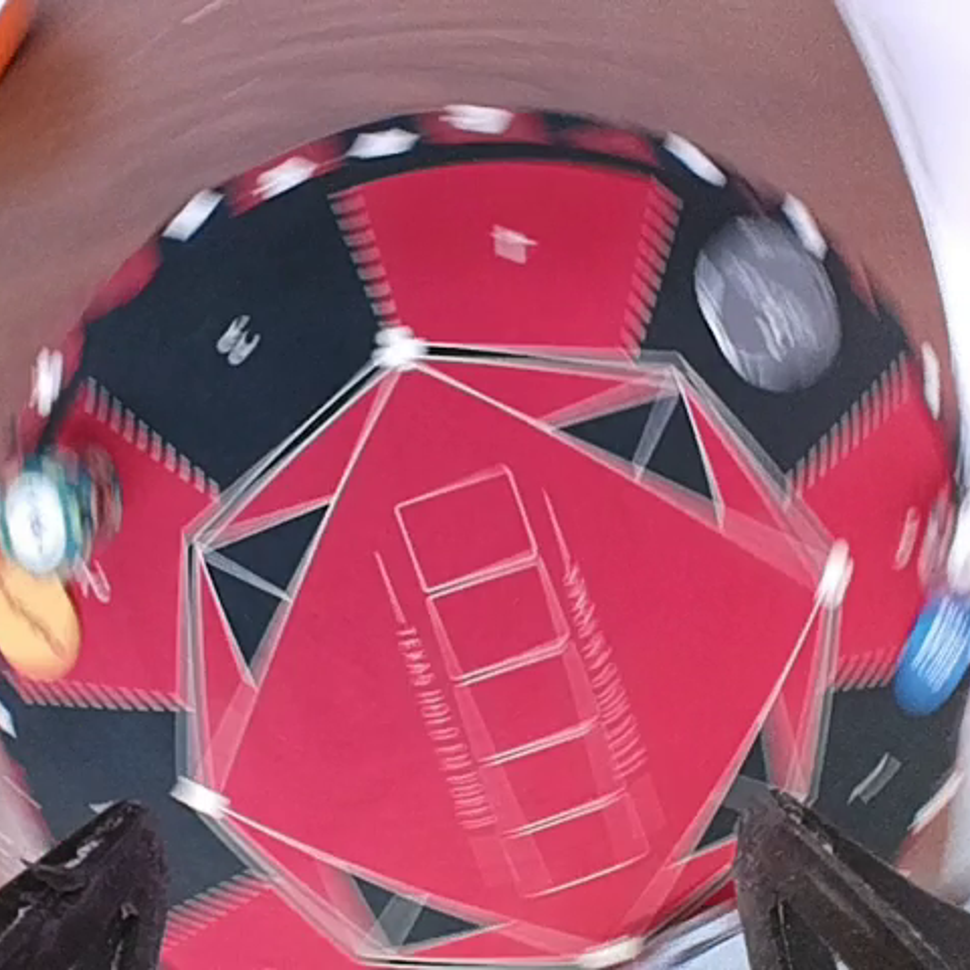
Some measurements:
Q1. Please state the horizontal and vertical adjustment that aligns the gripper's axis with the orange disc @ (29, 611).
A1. Left 18.0 centimeters; down 6.7 centimeters.

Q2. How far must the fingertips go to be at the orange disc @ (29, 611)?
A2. Approximately 24.5 centimeters.

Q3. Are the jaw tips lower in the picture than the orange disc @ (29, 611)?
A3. Yes.

